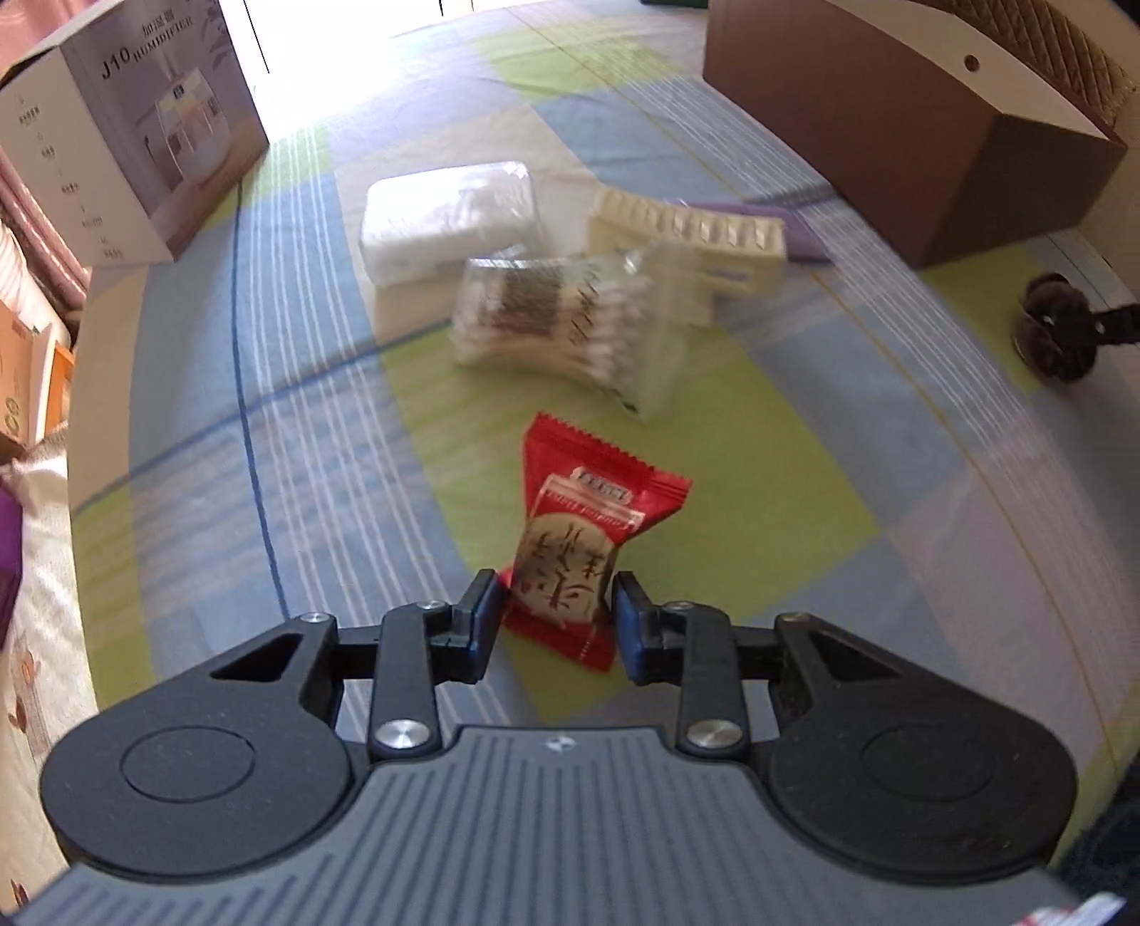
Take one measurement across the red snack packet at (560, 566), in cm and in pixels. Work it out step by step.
Actual size ≈ 6.2 cm
Opposite edges: (529, 637), (614, 447)
Size in pixels = √((614 - 529)² + (637 - 447)²) = 208 px
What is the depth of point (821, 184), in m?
0.28
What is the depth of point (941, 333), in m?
0.23
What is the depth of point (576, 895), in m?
0.04
